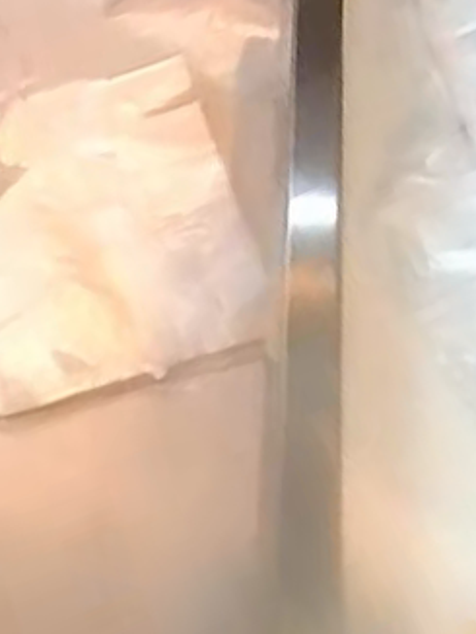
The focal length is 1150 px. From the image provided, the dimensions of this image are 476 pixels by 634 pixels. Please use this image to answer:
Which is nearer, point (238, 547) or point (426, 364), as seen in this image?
point (426, 364)

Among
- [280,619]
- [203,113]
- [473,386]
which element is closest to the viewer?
[473,386]

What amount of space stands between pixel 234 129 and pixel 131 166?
84 millimetres

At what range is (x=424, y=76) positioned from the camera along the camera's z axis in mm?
655

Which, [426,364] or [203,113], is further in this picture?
[203,113]

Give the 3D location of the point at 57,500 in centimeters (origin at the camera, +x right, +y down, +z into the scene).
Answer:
(-10.4, 10.5, 66.7)

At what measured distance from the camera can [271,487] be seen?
2.238ft

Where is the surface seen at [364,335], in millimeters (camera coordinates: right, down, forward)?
(63, 9, 593)

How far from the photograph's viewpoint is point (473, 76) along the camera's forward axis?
0.652 metres

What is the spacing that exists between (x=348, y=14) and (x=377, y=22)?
0.061 ft

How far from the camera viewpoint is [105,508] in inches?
26.36

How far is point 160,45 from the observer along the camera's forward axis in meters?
0.797

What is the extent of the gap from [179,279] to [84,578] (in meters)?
0.184

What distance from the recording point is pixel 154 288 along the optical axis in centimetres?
70.0

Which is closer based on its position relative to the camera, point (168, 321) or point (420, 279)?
point (420, 279)

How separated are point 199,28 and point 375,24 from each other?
0.553ft

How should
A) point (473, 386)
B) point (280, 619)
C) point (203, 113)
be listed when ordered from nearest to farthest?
point (473, 386) → point (280, 619) → point (203, 113)

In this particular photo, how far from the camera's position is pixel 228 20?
2.629ft

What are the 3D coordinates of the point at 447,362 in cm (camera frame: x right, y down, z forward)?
(10.3, 2.2, 59.0)

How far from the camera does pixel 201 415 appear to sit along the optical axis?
0.685 metres

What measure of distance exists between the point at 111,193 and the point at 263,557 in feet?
0.774

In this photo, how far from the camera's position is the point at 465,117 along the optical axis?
64.7 centimetres

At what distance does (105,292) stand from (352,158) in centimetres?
16.9
